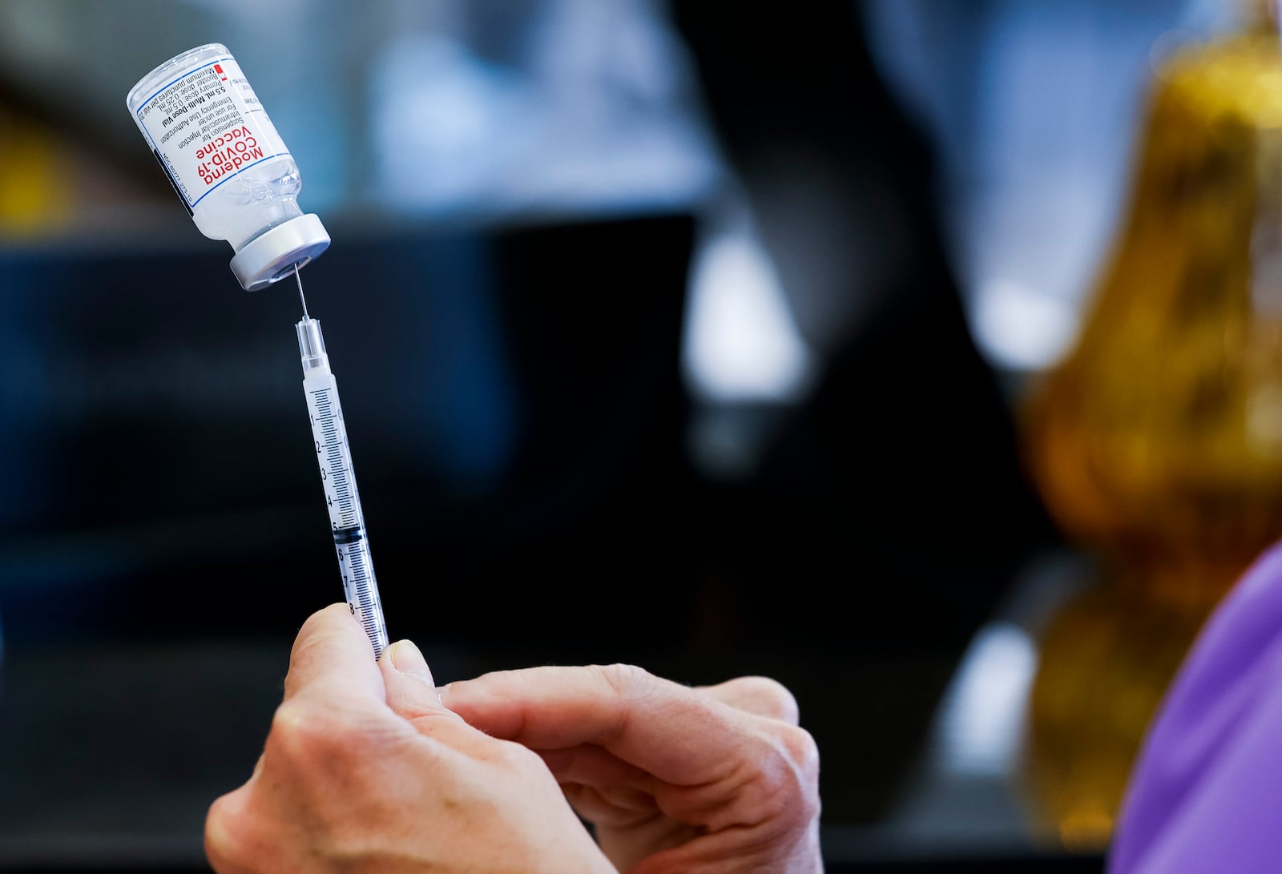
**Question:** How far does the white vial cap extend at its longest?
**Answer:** 20 mm

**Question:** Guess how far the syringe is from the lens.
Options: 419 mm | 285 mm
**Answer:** 419 mm

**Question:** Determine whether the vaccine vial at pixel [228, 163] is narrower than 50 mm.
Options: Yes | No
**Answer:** Yes

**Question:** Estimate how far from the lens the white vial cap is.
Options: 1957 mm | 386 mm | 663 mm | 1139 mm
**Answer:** 386 mm

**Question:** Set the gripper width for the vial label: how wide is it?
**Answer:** 24 mm

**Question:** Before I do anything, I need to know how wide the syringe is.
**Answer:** 7 mm

